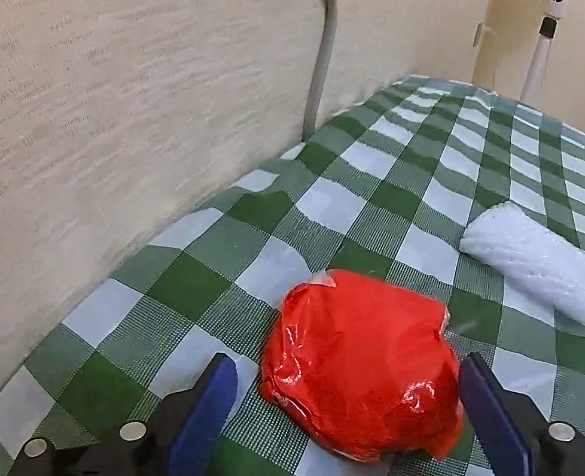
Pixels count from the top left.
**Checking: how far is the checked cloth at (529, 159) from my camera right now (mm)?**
292

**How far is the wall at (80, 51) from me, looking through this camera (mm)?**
107

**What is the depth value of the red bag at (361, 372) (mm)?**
112

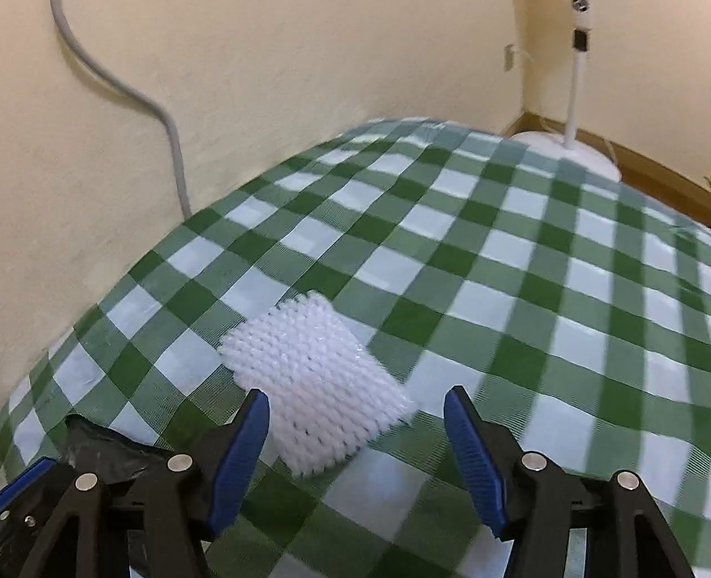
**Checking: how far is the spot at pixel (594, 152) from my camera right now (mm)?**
890

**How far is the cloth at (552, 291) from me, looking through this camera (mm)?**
183

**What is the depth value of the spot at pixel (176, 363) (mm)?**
169

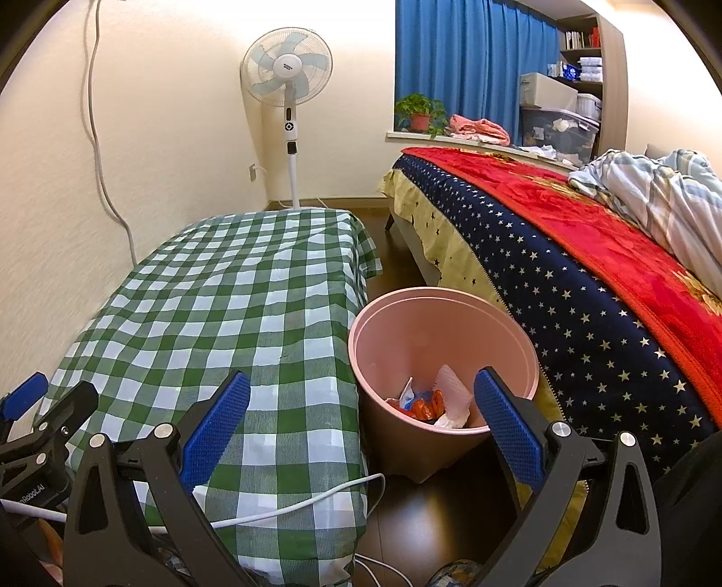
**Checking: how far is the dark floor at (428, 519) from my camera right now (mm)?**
370

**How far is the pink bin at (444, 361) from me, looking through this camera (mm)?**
466

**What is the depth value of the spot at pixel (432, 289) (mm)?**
425

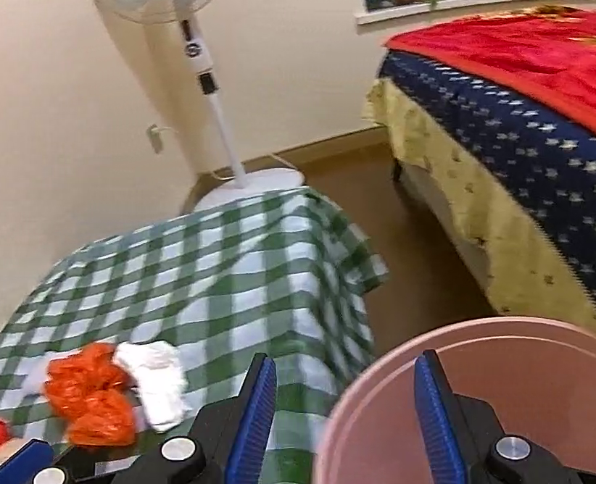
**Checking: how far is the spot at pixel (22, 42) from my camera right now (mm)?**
721

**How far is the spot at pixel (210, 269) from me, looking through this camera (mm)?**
517

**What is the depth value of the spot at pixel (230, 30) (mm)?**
1426

